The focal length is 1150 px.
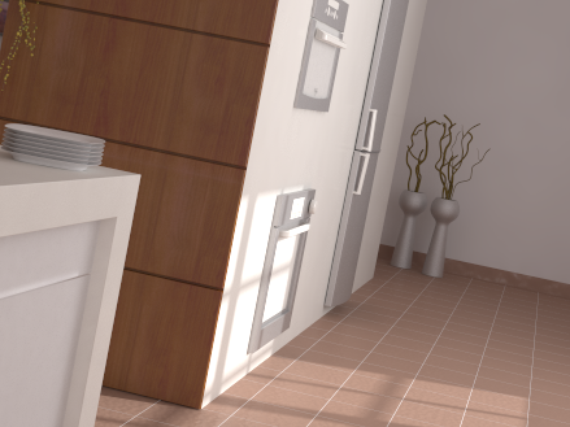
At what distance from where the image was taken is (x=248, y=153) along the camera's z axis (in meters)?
3.71

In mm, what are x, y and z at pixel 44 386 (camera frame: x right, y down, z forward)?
(-542, 389, 2674)

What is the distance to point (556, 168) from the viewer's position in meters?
8.07

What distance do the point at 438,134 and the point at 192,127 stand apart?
186 inches

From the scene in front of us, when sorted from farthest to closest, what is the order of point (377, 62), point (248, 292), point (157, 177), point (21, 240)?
point (377, 62), point (248, 292), point (157, 177), point (21, 240)

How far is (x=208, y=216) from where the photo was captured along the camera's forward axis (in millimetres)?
3744

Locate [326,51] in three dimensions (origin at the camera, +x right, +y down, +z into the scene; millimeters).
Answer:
(163, -638, 4499)

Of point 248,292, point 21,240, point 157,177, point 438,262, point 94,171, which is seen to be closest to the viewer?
point 21,240

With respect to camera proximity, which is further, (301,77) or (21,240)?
(301,77)

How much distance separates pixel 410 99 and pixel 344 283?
276 centimetres

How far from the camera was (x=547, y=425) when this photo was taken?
14.5 feet

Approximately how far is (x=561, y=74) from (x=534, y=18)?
443 mm

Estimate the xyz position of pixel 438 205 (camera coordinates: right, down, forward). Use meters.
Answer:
(1.05, -0.05, 7.85)

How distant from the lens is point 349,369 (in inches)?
187

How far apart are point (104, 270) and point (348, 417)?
1.51 m

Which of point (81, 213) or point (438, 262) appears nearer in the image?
point (81, 213)

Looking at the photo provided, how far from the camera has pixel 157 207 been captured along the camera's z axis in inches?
149

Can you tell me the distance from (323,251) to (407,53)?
1845 millimetres

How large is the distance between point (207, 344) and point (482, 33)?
4.97 m

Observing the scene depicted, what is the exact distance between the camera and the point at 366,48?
5.41m

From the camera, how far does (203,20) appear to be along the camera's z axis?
3.71 meters

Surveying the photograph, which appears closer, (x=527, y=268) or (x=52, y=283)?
(x=52, y=283)

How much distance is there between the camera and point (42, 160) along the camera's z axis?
2.63m
